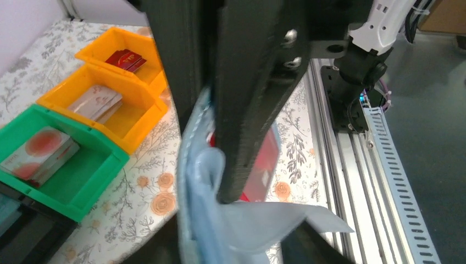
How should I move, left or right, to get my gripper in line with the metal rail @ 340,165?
Right.
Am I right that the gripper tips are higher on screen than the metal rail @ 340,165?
No.
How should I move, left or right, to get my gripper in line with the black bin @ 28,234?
Left.
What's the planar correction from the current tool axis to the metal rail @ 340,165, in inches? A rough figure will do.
Right: 8 inches, down: 7 inches.
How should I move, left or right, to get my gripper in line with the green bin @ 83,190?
Left.
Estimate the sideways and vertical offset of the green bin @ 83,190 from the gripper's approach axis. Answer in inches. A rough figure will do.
Left: 9 inches, down: 6 inches.
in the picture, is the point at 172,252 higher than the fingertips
No.
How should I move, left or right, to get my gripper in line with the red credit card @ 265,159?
Right.
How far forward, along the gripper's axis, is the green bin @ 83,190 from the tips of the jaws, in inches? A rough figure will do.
8 inches.
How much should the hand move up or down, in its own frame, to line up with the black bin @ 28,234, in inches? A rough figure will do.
Down: 9 inches.
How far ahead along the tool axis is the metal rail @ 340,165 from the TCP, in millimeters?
306 millimeters.
